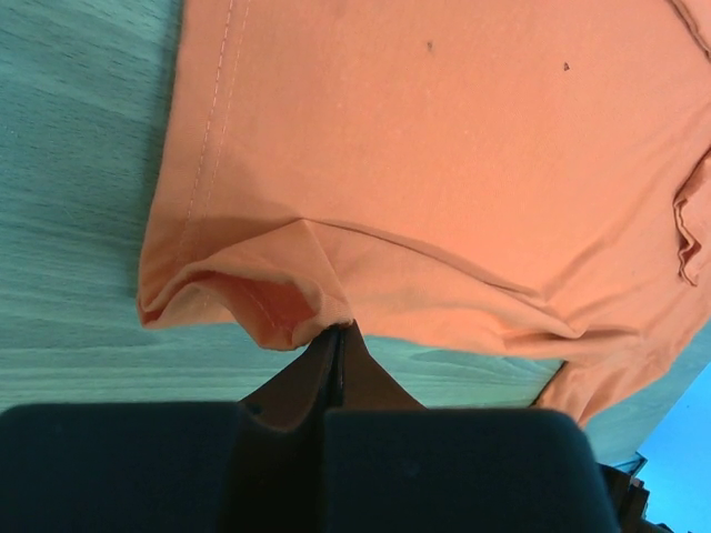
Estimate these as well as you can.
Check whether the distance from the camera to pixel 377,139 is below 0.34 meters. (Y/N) Y
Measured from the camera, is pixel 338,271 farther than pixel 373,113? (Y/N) Y
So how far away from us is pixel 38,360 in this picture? 0.154 meters
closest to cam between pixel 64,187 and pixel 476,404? pixel 64,187
